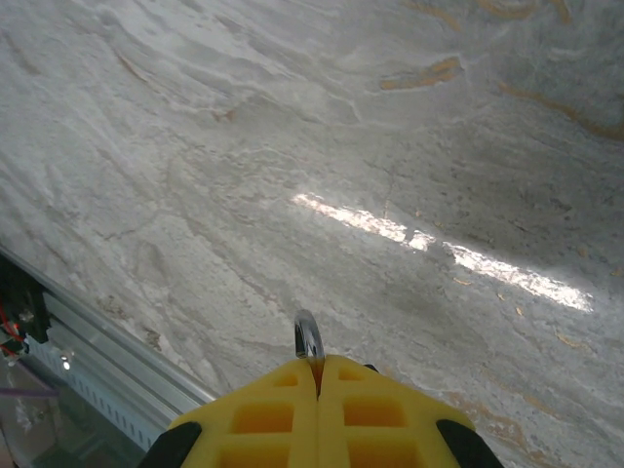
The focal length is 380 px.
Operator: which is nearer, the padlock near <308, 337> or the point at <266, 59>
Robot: The padlock near <308, 337> is in front.
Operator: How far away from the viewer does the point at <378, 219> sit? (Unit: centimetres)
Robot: 13.5 centimetres or so.
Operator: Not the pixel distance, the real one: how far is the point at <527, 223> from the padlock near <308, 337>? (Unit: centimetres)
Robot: Around 7.1 centimetres.
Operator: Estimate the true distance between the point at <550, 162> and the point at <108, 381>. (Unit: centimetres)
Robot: Roughly 35.8 centimetres.
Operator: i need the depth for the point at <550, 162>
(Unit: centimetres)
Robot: Depth: 10.2 centimetres.
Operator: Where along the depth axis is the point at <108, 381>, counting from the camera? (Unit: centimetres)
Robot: About 32.4 centimetres from the camera.
